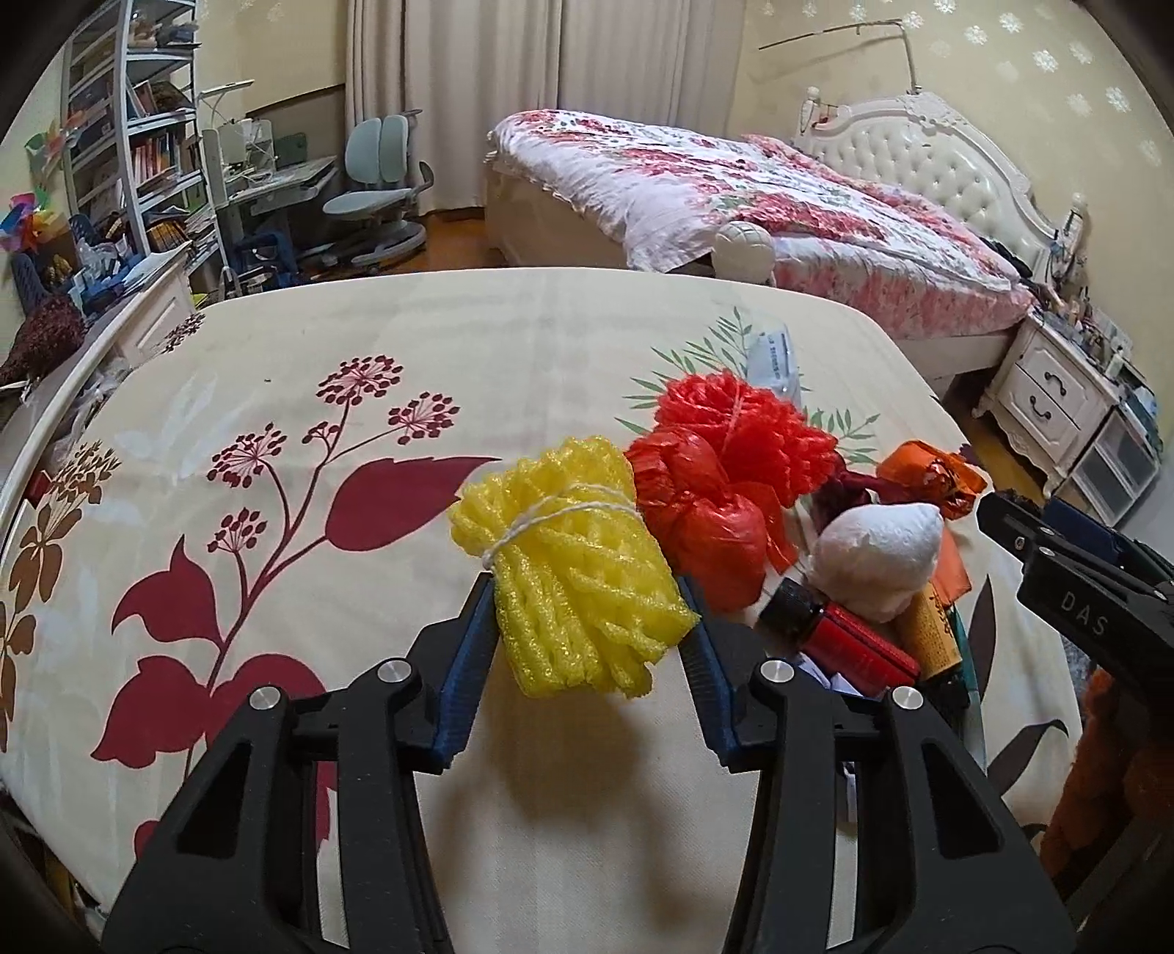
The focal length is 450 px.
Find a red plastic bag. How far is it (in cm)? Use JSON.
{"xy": [719, 531], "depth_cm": 14.5}
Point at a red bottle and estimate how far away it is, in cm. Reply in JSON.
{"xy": [845, 647], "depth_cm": 13.4}
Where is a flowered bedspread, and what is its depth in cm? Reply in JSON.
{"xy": [878, 249], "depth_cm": 70.2}
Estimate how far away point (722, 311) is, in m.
0.338
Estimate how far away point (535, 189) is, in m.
1.160
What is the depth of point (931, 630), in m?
0.137
